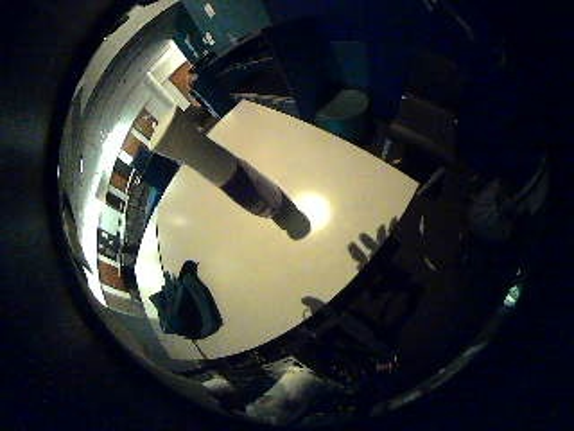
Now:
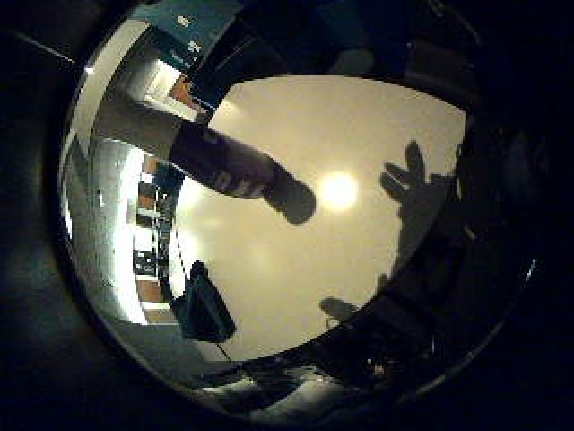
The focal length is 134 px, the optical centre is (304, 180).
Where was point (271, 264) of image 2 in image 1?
[270, 267]
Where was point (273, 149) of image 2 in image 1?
[280, 182]
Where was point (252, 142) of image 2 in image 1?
[260, 169]
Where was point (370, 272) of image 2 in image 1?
[340, 272]
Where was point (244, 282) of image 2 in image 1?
[241, 281]
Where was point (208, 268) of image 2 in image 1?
[198, 268]
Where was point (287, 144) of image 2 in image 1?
[293, 181]
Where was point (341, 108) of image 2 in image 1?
[335, 165]
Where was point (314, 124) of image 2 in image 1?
[315, 172]
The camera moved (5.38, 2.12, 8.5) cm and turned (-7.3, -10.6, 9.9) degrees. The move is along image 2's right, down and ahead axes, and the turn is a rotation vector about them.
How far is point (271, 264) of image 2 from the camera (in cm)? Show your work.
Same point in image 1: (270, 267)
Lens distortion: too large to triangulate
Estimated depth ≈ 17.2 cm
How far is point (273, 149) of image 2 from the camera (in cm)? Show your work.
Same point in image 1: (280, 182)
Lens distortion: small
Corrected for the turn = (280, 182) rotated by (7.3, 10.6, -9.9) degrees = (304, 167)
Parallax in x = 304 - 273 = 31 px
Pixels from centre = 304 - 304 = 0 px
Depth = (focal length × move right - pixels from centre × move ahead) / parallax = (134 × 5.38 - 0 × 8.5) / 31 = (720.92 - 0) / 31 = 720.92 / 31 = 23.3 cm
